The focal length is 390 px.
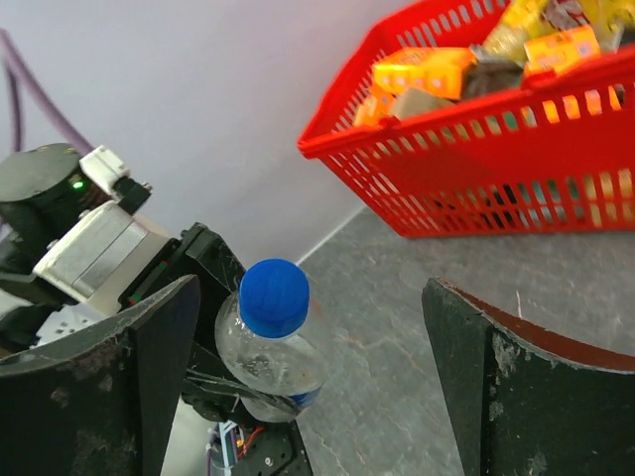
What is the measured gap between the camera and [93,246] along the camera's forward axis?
0.586 feet

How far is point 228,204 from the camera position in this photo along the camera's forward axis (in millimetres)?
748

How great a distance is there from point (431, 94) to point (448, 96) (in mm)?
57

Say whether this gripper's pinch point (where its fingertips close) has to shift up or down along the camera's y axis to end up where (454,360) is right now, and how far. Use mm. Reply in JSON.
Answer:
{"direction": "down", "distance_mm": 19}

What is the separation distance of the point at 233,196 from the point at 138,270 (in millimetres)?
531

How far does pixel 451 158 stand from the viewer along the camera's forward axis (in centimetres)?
43.0

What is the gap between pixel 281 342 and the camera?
200 mm

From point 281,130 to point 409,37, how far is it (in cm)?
26.5

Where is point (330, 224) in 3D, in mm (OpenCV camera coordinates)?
(32, -31, 821)

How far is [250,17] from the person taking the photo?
2.002 ft

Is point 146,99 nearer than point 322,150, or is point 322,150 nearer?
point 322,150

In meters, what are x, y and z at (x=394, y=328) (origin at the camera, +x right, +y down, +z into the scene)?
(0.109, 0.123, 0.537)

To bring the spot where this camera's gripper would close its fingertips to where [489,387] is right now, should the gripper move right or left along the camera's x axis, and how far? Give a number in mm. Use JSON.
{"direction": "right", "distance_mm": 44}

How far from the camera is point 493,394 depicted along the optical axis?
0.302 ft

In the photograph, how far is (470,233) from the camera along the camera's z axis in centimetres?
54.2

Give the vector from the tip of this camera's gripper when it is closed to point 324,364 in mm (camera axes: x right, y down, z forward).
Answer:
(7, 55, 75)

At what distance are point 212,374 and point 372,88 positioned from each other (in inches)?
16.84

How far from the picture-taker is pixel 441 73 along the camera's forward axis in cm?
52.4

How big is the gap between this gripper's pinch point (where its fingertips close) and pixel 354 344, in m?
0.436

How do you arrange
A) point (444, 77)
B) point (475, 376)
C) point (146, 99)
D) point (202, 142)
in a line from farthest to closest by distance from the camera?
1. point (202, 142)
2. point (146, 99)
3. point (444, 77)
4. point (475, 376)

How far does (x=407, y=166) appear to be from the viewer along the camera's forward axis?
18.52 inches

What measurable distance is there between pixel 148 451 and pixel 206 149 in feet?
2.104

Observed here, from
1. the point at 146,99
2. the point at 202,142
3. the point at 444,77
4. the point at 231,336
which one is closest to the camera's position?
the point at 231,336

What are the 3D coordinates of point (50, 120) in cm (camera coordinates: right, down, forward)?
(-41.1, -18.4, 59.5)

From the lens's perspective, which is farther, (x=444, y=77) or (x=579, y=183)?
(x=444, y=77)

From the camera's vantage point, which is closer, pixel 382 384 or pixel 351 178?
pixel 382 384
